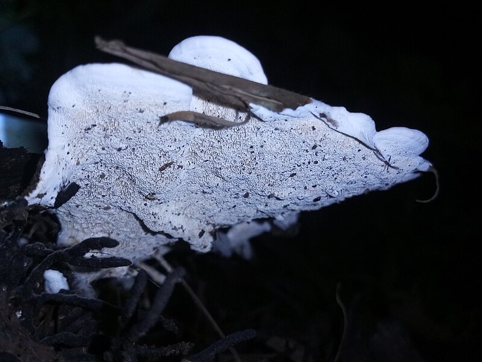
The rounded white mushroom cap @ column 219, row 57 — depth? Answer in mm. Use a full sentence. Looking through the camera, the rounded white mushroom cap @ column 219, row 57 is about 106mm away.
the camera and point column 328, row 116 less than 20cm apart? Yes
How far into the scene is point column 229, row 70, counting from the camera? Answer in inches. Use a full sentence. In this image, the depth of point column 229, row 70 is roughly 4.2in.
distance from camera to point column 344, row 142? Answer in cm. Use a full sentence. The distance between the lens and point column 344, row 142 is 12.3cm.
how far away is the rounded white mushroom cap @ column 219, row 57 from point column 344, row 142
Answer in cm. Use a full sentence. From point column 344, row 142 to the rounded white mushroom cap @ column 219, row 57 it is 4.1cm.
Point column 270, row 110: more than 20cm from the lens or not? No
